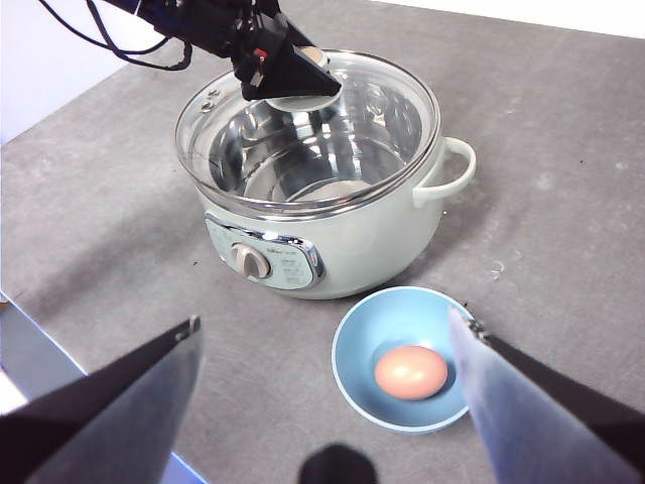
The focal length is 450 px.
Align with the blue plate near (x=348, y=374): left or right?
right

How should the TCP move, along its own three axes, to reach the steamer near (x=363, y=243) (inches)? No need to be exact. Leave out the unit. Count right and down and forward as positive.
(1, 3, 9)

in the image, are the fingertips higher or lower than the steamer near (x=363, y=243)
lower

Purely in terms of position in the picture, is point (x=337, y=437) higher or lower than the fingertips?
lower

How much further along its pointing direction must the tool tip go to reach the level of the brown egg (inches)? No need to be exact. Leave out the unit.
7

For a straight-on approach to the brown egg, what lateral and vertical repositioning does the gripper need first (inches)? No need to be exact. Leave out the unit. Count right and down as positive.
(3, 6)

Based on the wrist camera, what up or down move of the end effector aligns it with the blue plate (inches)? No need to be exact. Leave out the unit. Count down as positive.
6

